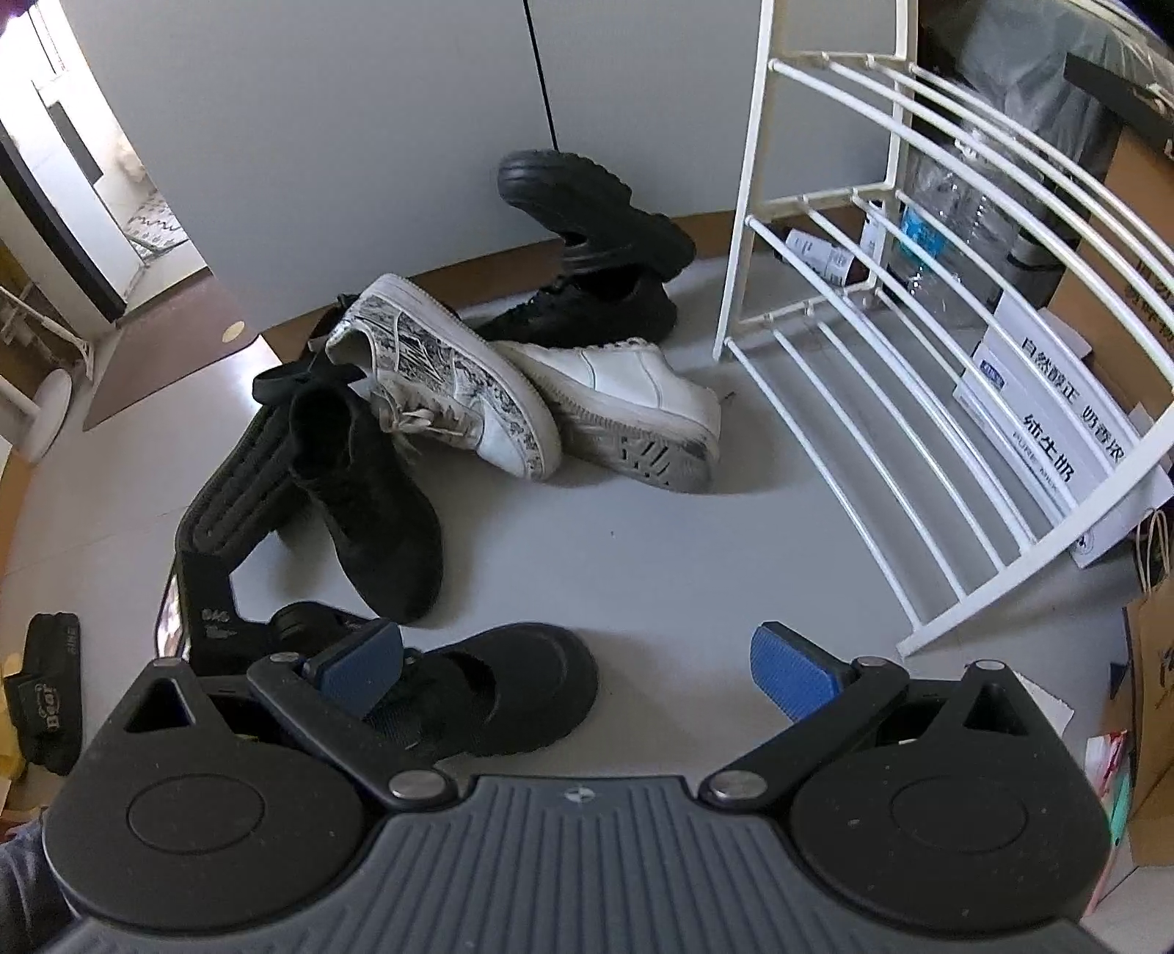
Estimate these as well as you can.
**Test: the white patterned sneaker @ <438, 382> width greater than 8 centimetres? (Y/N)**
Y

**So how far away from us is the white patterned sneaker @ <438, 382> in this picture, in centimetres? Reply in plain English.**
About 54.5 centimetres.

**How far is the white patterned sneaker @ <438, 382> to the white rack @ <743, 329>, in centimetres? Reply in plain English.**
Looks like 36.5 centimetres.

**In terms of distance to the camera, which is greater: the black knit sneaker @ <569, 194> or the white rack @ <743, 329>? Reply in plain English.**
The white rack is deeper.

